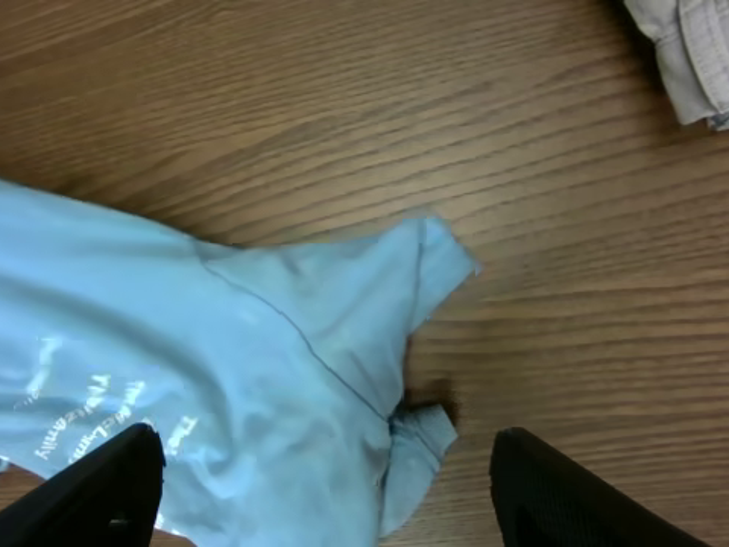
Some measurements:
How far does the hand need to go straight ahead to be even with the cloth seen at (53, 324)? Use centimeters.
16.4 cm
Tell me the sideways offset of the cloth seen at (53, 324) relative to the end effector. Use centimeters.
15.3 cm left
